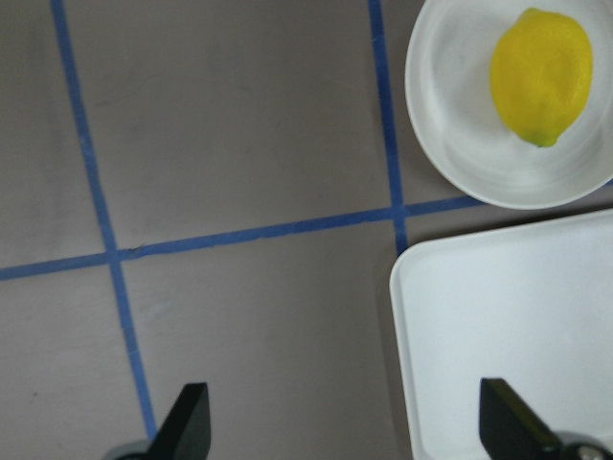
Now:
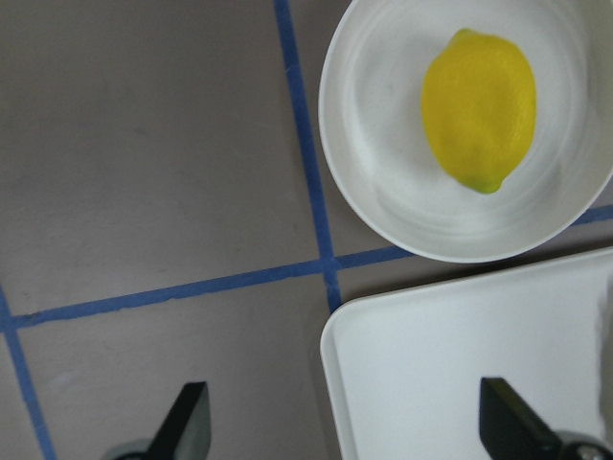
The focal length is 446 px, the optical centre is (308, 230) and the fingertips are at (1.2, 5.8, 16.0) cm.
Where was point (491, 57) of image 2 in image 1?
[559, 28]
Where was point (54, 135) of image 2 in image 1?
[169, 89]
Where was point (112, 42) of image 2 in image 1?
[225, 9]
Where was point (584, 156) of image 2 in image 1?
out of view
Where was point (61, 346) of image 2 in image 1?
[160, 277]
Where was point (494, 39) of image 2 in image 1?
[560, 15]
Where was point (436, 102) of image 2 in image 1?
[508, 66]
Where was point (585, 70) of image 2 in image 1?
out of view
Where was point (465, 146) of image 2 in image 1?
[533, 101]
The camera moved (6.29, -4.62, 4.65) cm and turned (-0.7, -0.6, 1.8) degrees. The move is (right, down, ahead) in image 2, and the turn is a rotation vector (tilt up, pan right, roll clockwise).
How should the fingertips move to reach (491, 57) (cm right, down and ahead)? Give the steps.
Match in image 1: (559, 28)
Lens distortion: small
Corrected for the turn = (559, 28) rotated by (0.7, 0.6, -1.8) degrees = (560, 12)
Disparity in x = 560 - 491 = 69 px
Pixels from centre = 560 - 308 = 252 px
Depth = (focal length * move right - pixels from centre * move ahead) / disparity = (446 * 6.29 - 252 * 4.65) / 69 = (2805.34 - 1171.8) / 69 = 1633.54 / 69 = 23.7 cm
Right of the camera = (x - centre x) * depth / focal length = (491 - 308) * 23.7 / 446 = 9.7 cm
Down from the camera = (y - centre y) * depth / focal length = (57 - 230) * 23.7 / 446 = -9.2 cm
From the fingertips = (right, down, depth) - fingertips = (9.7, -9.2, 23.7) - (1.2, 5.8, 16.0) = (8.5, -15.0, 7.7) cm
Is that point where the fingertips would close? no
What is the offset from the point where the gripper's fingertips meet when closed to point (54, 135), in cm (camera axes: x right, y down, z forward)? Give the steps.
Match in image 1: (169, 89)
Lens distortion: small
Corrected for the turn = (169, 89) rotated by (0.7, 0.6, -1.8) degrees = (169, 88)
Disparity in x = 169 - 54 = 115 px
Pixels from centre = 169 - 308 = -139 px
Depth = (focal length * move right - pixels from centre * move ahead) / disparity = (446 * 6.29 - (-139) * 4.65) / 115 = (2805.34 - (-646.35)) / 115 = 3451.69 / 115 = 30.0 cm
Right of the camera = (x - centre x) * depth / focal length = (54 - 308) * 30.0 / 446 = -17.1 cm
Down from the camera = (y - centre y) * depth / focal length = (135 - 230) * 30.0 / 446 = -6.4 cm
From the fingertips = (right, down, depth) - fingertips = (-17.1, -6.4, 30.0) - (1.2, 5.8, 16.0) = (-18.3, -12.2, 14.0) cm
Is that point where the fingertips would close? no
